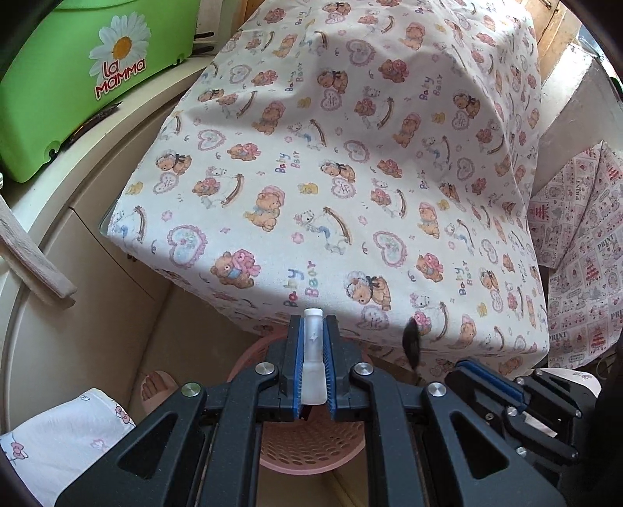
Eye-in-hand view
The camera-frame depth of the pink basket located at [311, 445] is 346 mm.
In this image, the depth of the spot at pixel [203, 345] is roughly 495 mm.
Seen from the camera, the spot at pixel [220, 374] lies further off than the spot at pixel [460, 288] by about 274 mm.
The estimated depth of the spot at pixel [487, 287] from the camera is 212 mm.
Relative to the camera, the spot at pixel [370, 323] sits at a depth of 171 mm.
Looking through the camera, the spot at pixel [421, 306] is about 180 mm away.
